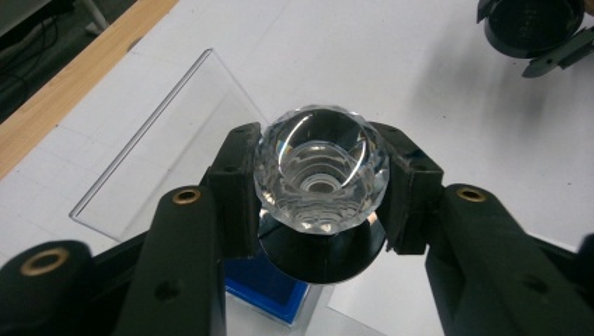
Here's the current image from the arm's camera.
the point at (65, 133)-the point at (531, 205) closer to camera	the point at (531, 205)
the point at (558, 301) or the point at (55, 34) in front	the point at (558, 301)
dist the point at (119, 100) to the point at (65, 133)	6.4 cm
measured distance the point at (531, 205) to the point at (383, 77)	16.8 cm
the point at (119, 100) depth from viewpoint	33.1 cm
